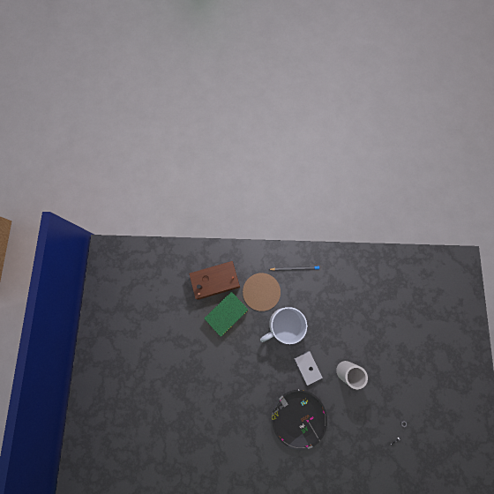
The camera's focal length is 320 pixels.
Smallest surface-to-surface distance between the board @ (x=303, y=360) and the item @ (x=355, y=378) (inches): 1.6
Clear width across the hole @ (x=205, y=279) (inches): 0.7
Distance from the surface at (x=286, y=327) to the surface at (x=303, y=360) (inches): 3.7
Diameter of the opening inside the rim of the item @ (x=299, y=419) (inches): 5.2
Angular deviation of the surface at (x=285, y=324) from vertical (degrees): 90
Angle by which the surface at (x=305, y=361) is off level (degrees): 0
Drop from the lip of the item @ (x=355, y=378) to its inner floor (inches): 3.0
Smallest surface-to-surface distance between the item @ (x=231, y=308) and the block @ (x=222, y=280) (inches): 0.3
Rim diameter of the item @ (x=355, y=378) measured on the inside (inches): 1.7
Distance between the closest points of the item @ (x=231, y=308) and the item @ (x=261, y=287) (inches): 0.3
